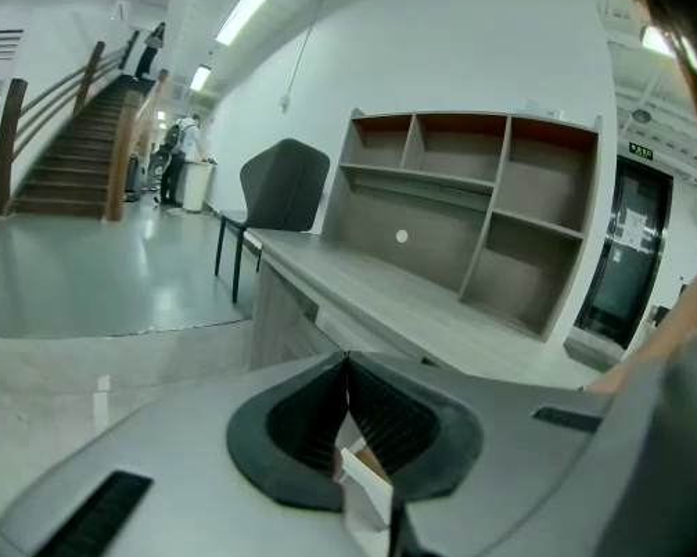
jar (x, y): not in this picture
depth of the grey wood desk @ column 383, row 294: 48.0 cm
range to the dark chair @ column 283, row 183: 78.9 cm
